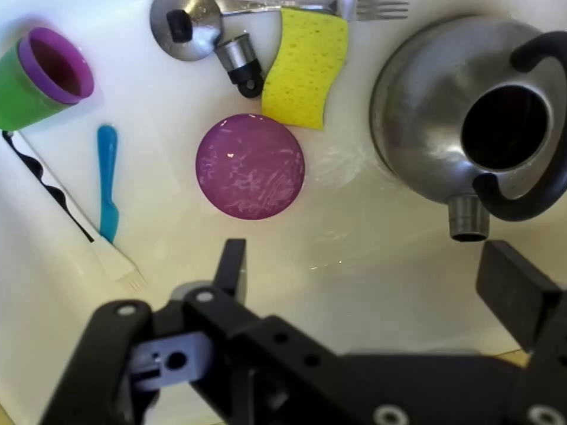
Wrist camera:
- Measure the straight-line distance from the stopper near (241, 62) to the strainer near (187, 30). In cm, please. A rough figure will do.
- 6cm.
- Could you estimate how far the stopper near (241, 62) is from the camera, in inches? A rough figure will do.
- 18in.
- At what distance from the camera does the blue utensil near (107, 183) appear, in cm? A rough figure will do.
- 53cm.
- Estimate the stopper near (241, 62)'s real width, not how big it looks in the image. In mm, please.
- 35mm.
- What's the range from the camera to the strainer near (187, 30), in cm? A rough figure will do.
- 43cm.
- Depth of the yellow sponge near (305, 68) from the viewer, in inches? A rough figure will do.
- 18in.
